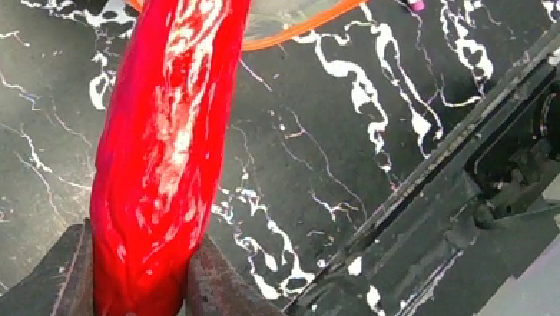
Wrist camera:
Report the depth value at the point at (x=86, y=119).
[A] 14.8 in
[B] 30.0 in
[A]
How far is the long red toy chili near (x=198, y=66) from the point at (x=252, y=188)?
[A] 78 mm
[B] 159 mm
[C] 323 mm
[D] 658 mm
[C]
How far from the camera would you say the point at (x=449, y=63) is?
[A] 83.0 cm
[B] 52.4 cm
[B]
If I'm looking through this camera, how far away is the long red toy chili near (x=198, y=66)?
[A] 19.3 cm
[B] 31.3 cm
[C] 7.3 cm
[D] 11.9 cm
[D]
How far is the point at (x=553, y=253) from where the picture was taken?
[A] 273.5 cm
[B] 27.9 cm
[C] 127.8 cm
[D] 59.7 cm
[D]
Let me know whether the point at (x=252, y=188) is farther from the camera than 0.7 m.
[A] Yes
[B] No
[B]
